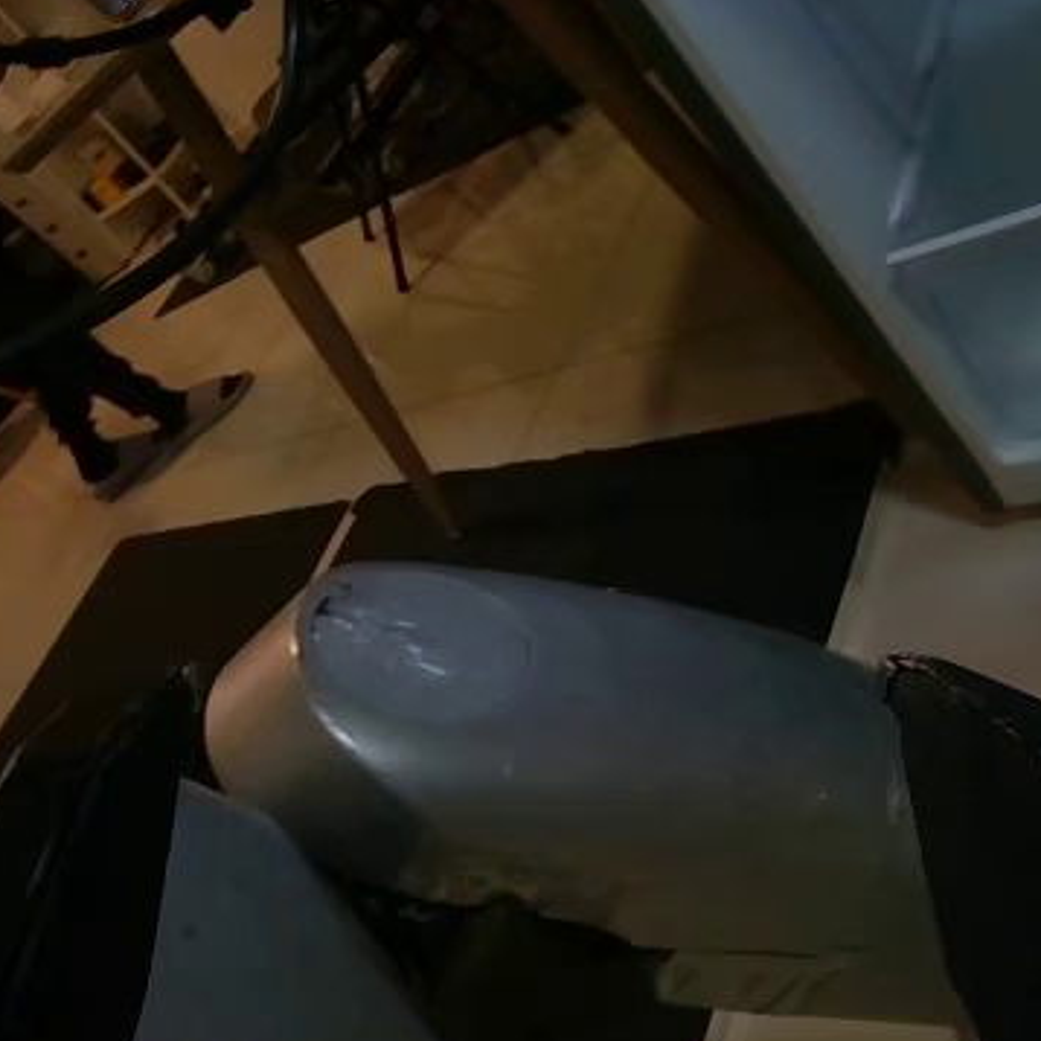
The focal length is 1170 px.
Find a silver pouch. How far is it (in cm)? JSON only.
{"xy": [580, 766], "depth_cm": 26.3}
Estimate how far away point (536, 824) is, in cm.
25.9
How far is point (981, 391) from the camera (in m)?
0.865
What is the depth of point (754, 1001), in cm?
30.8
